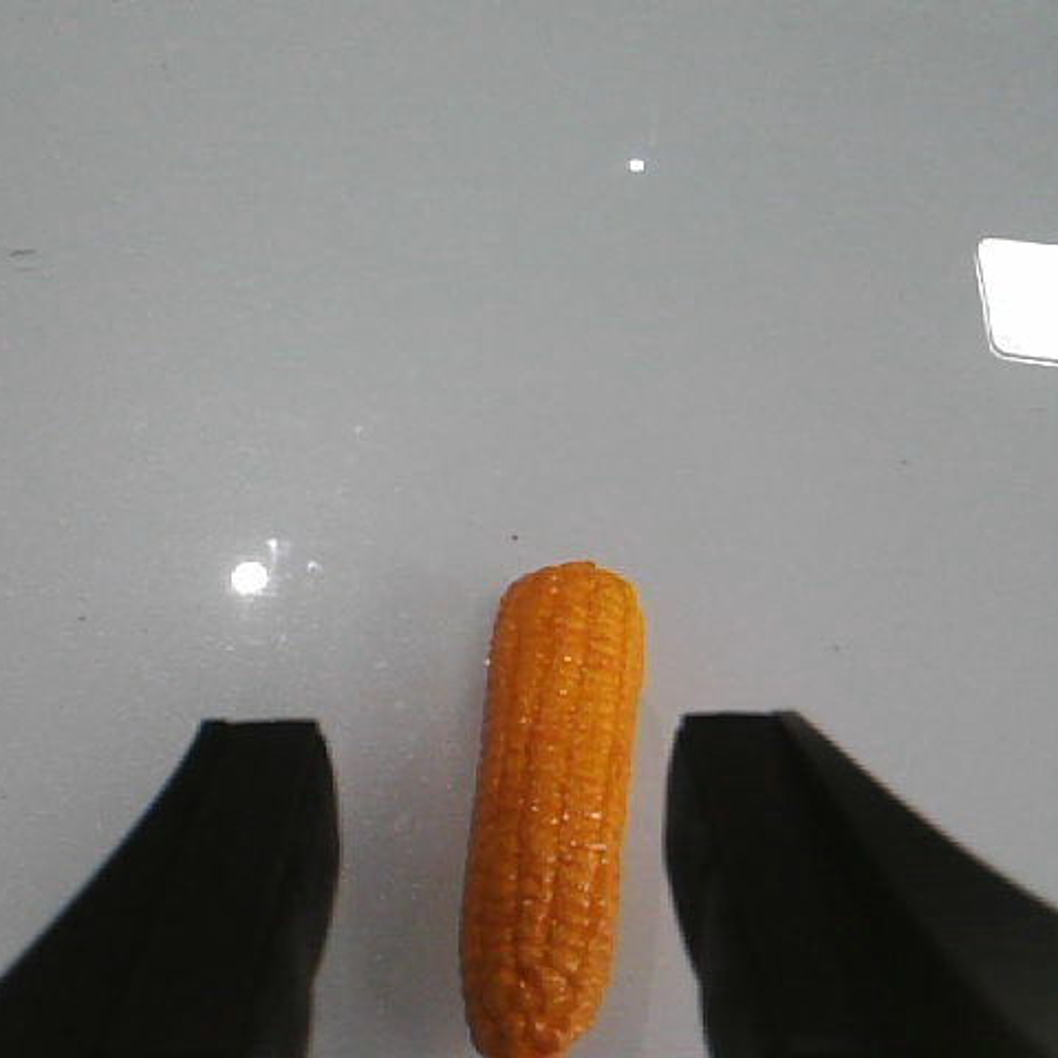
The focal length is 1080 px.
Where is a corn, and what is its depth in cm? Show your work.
Pixel: (567, 638)
Edge pixels: (475, 803), (624, 819)
Apparent size = √((624 - 475)² + (819 - 803)²) = 150 px
Real size ≈ 3.8 cm
Depth = focal length · real size / apparent size = 1080 · 3.8 / 150 = 27.4 cm
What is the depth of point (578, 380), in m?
0.410
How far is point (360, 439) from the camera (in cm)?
39.0
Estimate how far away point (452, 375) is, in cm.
40.9
